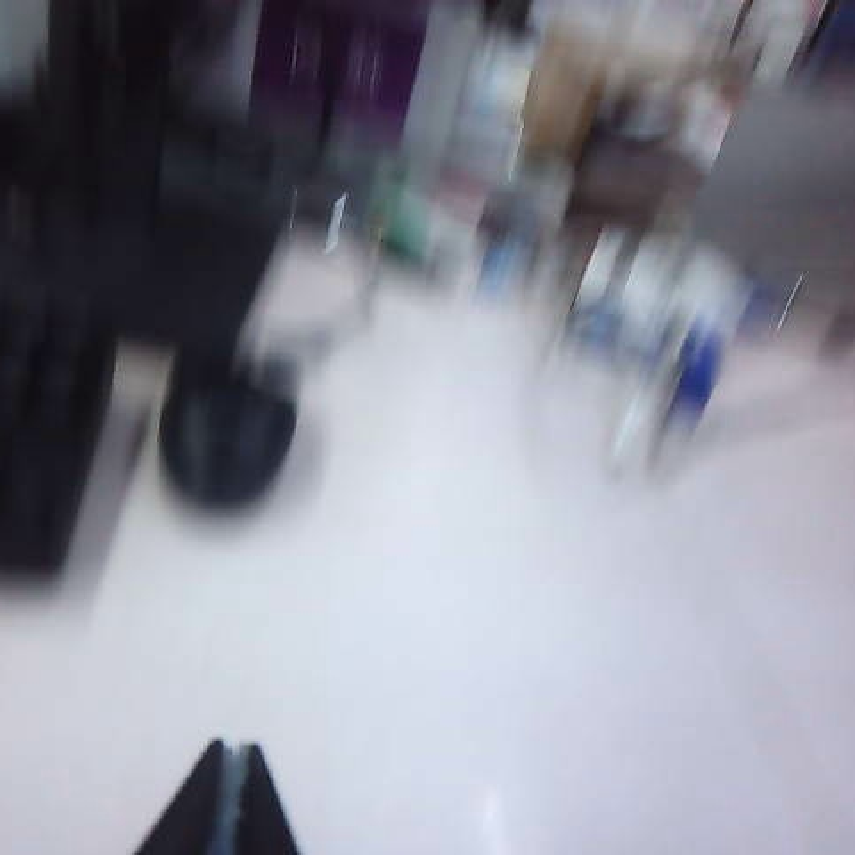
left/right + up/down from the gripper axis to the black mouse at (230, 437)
1.1 in to the left / 3.6 in down
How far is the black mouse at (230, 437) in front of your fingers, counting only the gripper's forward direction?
9.3 in
